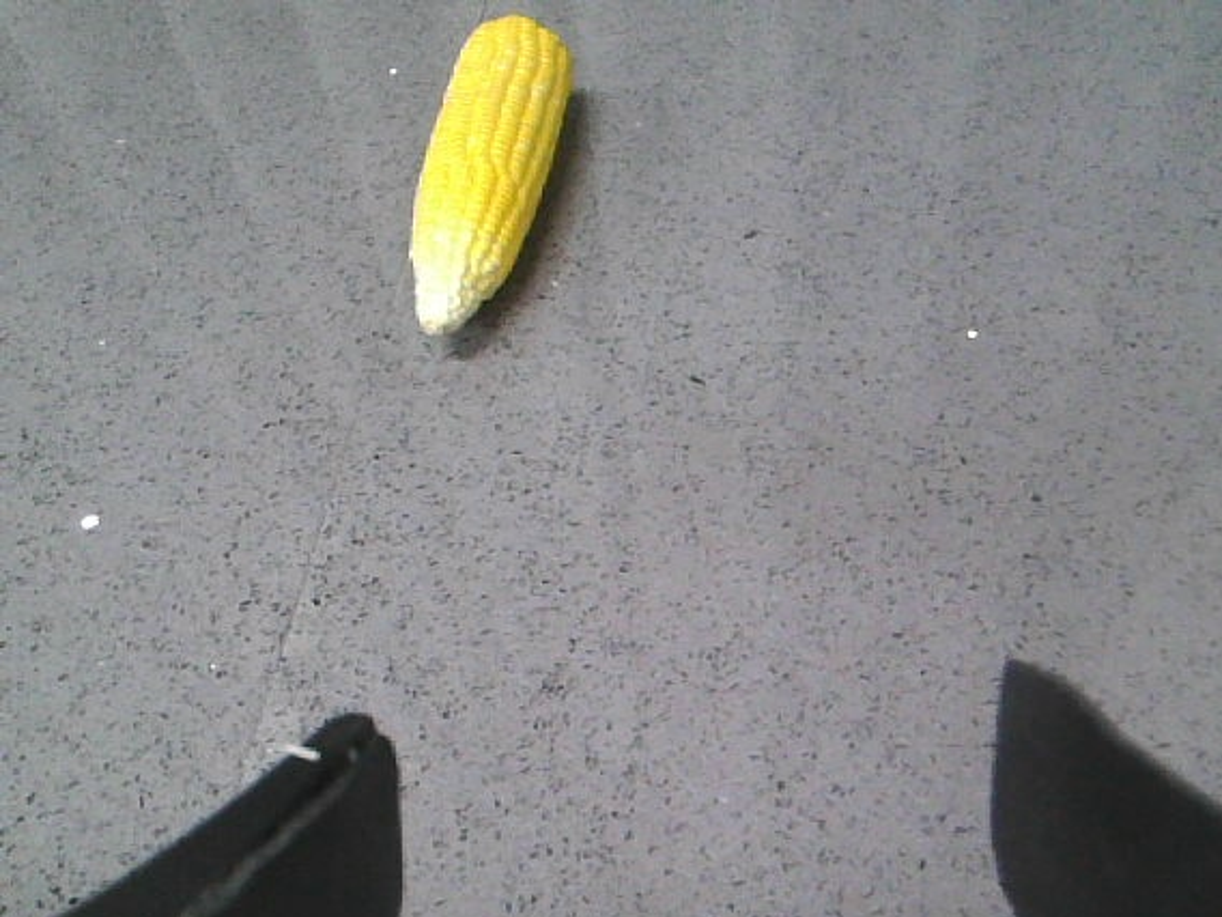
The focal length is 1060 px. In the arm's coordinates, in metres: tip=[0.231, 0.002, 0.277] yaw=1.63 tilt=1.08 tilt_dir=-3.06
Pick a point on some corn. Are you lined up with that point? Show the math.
Corn: pixel (489, 151)
Spot straight below the gripper: below the image
Offset right in the image ≈ -0.084 m
Offset up in the image ≈ 0.325 m
Image right, in the arm's axes = (cos(yaw), sin(yaw)) = (cos(1.63), sin(1.63)) = (-0.059, 0.998)
Image up, in the arm's axes = (-sin(yaw), cos(yaw)) = (-0.998, -0.059)
Move = offset right × image right + offset up × image up = -0.084 × (-0.059, 0.998) + 0.325 × (-0.998, -0.059) = (-0.319, -0.103) m
Target = tip + move = (0.231, 0.002) + (-0.319, -0.103) = (-0.088, -0.101) m
Distance to move = √((-0.319)² + (-0.103)²) = 0.335 m
Lined up (within 0.02 m)? 0.335 ≥ 0.02, so no
